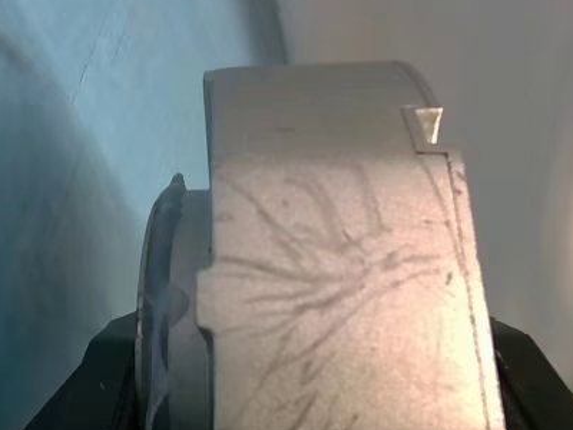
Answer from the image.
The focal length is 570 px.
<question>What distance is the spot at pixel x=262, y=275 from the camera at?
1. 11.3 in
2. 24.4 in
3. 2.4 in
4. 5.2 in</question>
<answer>3.</answer>
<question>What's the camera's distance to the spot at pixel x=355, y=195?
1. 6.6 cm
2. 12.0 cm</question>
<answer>1.</answer>
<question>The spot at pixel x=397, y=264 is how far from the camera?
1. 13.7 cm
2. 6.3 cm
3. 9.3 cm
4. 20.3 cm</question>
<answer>2.</answer>
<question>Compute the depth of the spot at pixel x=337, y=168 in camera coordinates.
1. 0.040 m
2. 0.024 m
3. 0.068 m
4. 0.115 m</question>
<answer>3.</answer>
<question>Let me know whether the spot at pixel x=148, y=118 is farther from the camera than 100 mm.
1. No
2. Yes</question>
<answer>2.</answer>
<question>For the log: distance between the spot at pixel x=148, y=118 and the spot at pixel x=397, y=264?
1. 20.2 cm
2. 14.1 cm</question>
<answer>2.</answer>
